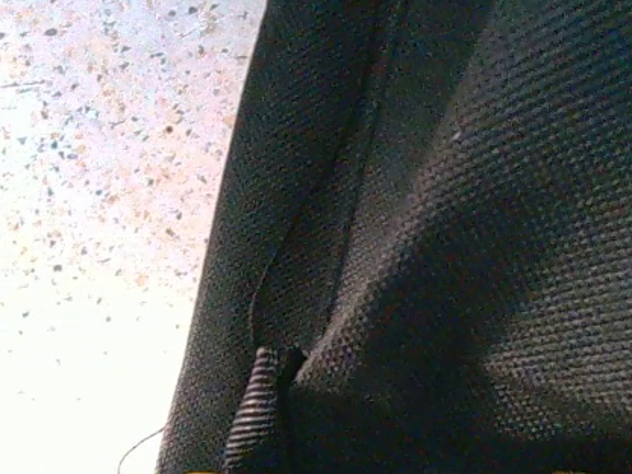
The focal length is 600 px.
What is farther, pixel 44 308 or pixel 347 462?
pixel 44 308

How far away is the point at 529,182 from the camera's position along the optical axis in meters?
0.07

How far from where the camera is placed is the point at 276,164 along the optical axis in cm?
13.0

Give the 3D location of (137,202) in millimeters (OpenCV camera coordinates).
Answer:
(-56, -11, 194)

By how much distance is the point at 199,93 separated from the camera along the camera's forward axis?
193 mm

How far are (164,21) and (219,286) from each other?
106 millimetres

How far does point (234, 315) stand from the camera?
0.13m

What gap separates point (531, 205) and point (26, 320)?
176 millimetres

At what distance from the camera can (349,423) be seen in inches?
3.64

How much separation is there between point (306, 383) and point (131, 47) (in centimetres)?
14.9

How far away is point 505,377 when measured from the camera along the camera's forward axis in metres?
0.09

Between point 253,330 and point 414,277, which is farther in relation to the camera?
point 253,330

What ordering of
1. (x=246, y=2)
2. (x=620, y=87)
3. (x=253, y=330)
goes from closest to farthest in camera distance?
(x=620, y=87) → (x=253, y=330) → (x=246, y=2)

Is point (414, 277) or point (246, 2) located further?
point (246, 2)

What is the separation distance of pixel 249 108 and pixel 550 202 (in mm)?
77

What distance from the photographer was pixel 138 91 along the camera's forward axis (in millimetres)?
198

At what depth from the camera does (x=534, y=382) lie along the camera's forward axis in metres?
0.08

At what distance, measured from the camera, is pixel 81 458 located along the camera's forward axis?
0.622 ft

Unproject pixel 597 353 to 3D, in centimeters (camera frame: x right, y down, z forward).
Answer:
(3.8, 1.6, 7.6)

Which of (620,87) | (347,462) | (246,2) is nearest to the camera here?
(620,87)

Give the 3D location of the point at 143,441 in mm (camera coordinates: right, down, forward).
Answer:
(-53, 64, 185)
